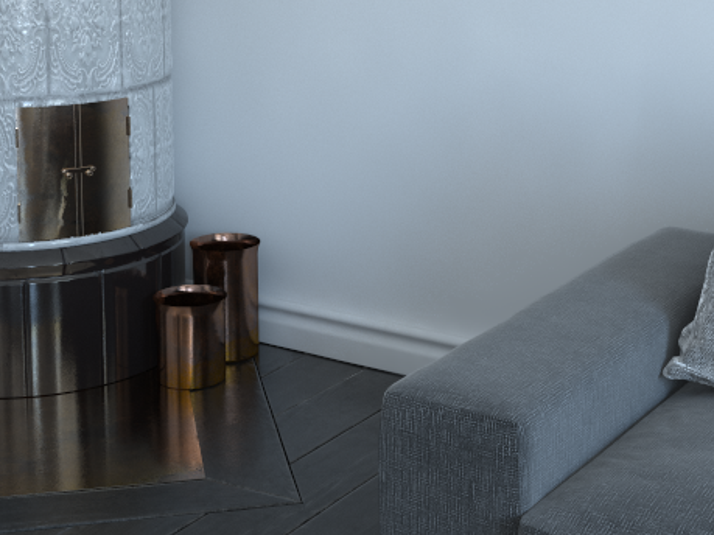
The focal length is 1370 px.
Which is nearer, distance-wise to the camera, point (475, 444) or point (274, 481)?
point (475, 444)

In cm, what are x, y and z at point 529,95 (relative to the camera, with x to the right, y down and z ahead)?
(38, -37, 299)

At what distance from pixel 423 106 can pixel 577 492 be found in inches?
56.5

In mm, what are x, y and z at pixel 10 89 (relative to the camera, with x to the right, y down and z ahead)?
(-777, -395, 3054)

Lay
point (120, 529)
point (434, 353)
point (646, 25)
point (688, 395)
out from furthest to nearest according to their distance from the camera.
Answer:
point (434, 353) > point (646, 25) > point (120, 529) > point (688, 395)

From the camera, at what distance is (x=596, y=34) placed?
9.41ft

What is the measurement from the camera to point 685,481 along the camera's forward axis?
6.12 feet

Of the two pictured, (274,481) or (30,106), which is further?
(30,106)

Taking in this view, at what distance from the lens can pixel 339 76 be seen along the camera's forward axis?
3.27 meters

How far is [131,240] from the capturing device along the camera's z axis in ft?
10.7

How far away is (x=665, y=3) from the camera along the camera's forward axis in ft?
9.07

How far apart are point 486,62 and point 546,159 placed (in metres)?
0.25

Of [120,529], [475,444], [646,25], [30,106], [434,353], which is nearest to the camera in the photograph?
[475,444]

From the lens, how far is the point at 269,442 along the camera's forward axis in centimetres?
299

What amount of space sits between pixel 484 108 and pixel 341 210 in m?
0.49

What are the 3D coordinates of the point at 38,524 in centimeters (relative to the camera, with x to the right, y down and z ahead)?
(-58, 46, 264)

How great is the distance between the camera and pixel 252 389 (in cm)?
327

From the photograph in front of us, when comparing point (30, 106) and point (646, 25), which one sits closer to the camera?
point (646, 25)

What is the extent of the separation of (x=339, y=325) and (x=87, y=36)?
94 centimetres

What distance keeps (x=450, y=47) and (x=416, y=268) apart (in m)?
0.54

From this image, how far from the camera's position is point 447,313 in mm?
3256

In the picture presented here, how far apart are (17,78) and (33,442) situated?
78 centimetres

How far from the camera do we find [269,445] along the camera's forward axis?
117 inches
